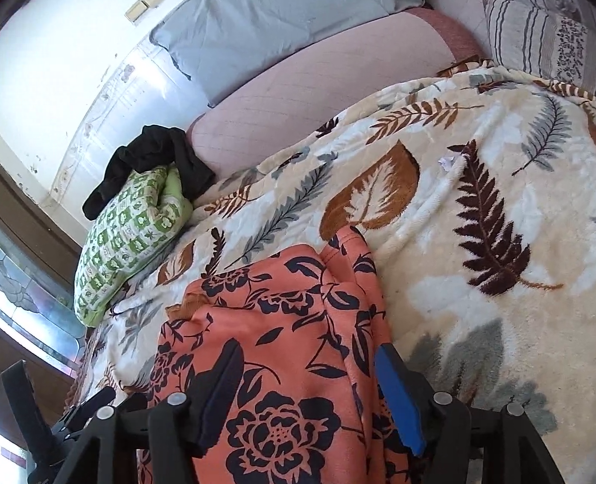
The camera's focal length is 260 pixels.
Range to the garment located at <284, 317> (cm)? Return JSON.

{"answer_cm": 18.9}

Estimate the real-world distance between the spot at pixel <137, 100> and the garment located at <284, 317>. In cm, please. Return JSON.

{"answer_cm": 93.7}

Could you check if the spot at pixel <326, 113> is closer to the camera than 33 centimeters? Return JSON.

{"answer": false}

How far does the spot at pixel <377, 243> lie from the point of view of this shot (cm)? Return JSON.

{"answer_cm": 24.7}

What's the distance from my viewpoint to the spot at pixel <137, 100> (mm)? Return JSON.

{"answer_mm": 695}

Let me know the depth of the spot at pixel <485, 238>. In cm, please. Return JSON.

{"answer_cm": 17.7}

